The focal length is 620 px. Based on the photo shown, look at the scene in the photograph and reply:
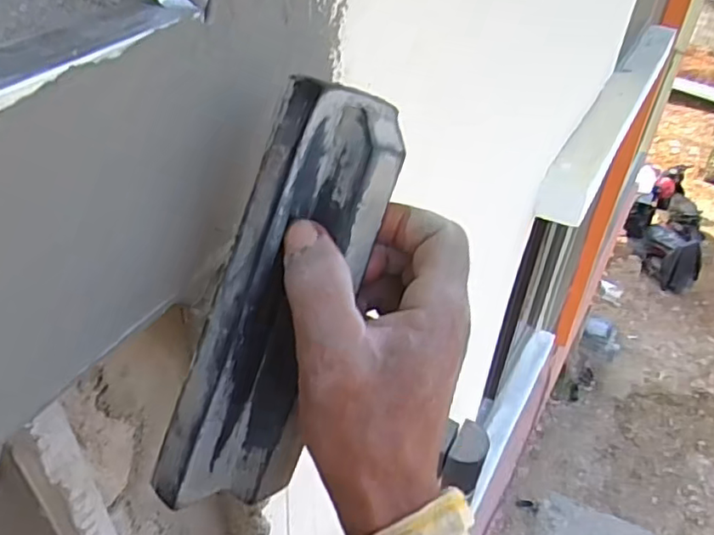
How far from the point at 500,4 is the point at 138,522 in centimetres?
167.6

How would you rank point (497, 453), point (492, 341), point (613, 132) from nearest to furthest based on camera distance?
point (613, 132) < point (492, 341) < point (497, 453)

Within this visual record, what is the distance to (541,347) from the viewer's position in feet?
8.393

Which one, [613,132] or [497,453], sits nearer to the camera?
[613,132]

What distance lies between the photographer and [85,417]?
0.348 m

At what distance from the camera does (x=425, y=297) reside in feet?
0.852

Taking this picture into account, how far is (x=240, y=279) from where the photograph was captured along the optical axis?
0.845ft

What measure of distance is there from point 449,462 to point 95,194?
1.070 meters

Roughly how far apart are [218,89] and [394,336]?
12.6cm

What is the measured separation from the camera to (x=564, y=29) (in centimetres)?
159.1

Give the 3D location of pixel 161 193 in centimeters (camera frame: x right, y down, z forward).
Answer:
(-7.9, -3.0, 25.2)

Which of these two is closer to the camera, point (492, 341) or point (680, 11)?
point (492, 341)

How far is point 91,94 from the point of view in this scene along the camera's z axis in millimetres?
202

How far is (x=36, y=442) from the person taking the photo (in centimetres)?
29.7

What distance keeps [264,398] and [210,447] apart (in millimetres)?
32

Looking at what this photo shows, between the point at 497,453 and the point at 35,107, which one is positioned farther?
the point at 497,453

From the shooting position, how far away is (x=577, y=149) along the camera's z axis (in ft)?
4.082

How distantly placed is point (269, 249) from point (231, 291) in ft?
0.080

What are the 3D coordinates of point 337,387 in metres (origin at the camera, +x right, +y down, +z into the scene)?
(-0.007, 0.046, 0.238)

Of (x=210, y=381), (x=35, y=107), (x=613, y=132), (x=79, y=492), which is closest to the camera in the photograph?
(x=35, y=107)

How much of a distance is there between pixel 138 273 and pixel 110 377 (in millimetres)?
125

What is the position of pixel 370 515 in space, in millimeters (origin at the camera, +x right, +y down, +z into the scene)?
(5, 97, 242)

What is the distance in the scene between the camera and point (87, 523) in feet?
1.173
